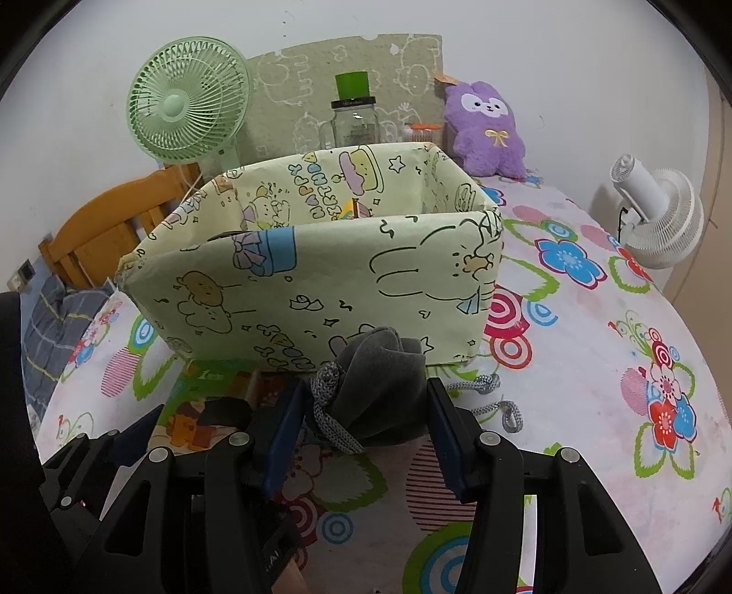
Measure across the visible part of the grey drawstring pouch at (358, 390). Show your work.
Real size ~ 4.4 cm
Opposite edges: (312, 392), (425, 388)
Size in the image = sqrt((425 - 312)**2 + (392 - 388)**2) = 113 px
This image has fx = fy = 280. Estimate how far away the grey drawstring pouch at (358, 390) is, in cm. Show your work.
Depth = focal length * real size / size in the image = 280 * 4.4 / 113 = 10.9 cm
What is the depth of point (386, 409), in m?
0.105
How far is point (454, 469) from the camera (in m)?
0.072
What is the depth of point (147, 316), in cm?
12.9
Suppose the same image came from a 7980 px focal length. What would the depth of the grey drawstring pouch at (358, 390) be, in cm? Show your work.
Depth = focal length * real size / size in the image = 7980 * 4.4 / 113 = 310.7 cm
